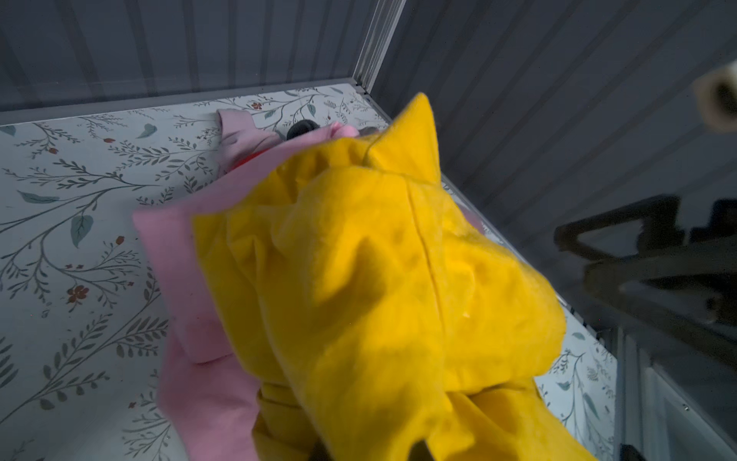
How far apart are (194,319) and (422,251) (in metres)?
0.190

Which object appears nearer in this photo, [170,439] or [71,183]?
[170,439]

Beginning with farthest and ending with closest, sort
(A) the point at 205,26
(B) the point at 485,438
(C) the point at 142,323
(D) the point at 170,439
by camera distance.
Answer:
(A) the point at 205,26 > (C) the point at 142,323 > (D) the point at 170,439 > (B) the point at 485,438

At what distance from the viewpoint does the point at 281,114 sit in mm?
424

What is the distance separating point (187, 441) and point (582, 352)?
0.529 meters

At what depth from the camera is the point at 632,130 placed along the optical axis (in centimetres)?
37.7

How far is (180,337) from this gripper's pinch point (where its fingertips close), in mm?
169

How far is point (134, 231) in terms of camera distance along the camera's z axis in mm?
250

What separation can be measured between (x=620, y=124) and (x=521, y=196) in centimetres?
17.1

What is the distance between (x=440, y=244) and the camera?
0.083 meters

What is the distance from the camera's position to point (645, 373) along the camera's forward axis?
1.481 ft

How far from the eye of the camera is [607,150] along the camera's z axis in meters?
0.403

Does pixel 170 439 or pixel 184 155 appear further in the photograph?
pixel 184 155

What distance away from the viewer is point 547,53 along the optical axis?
0.406 meters

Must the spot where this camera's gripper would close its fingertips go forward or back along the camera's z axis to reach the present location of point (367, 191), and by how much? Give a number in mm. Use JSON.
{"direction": "back", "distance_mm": 18}

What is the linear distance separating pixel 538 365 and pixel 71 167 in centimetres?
40.8

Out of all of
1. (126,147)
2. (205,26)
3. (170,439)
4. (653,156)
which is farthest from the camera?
(653,156)

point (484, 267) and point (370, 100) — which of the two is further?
point (370, 100)

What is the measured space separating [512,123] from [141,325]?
0.583 m

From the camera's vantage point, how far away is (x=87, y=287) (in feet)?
0.706

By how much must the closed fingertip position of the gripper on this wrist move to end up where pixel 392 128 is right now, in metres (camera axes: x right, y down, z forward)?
(0.012, -0.095, 0.025)

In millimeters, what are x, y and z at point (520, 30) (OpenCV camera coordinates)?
(245, -303, 417)

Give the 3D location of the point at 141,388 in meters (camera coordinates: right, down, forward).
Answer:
(-0.174, 0.113, 0.197)

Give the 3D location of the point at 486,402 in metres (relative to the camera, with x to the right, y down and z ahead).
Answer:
(0.036, 0.049, 0.079)

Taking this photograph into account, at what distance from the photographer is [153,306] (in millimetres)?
226

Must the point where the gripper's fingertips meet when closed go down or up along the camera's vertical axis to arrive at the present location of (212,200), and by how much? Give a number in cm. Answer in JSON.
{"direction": "up", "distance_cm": 7.4}

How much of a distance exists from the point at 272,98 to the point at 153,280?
32.0 cm
